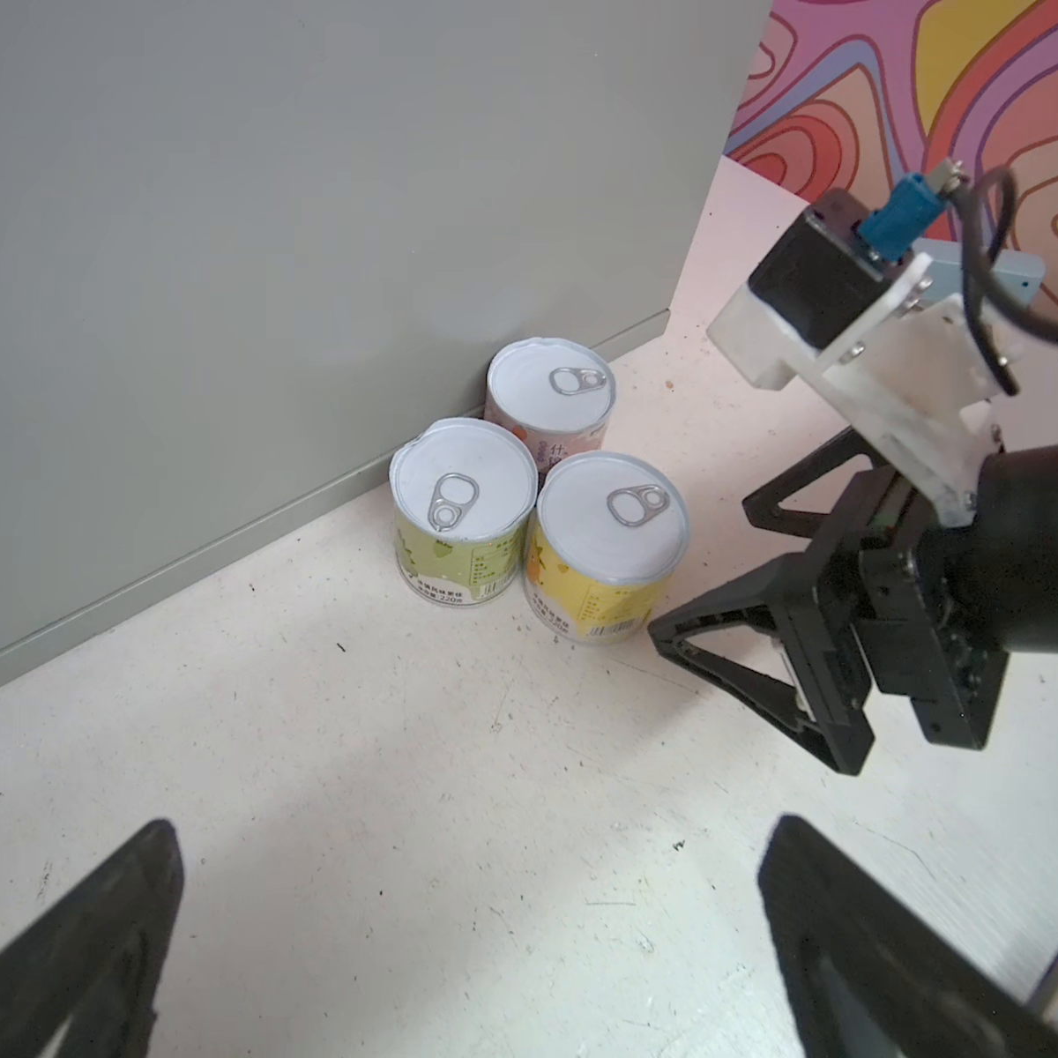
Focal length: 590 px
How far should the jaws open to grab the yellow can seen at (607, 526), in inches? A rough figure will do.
My estimate is 3 in.
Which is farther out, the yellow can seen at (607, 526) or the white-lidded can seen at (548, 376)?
The white-lidded can is further.
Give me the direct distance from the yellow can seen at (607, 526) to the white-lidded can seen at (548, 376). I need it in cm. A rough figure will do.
My estimate is 10 cm.
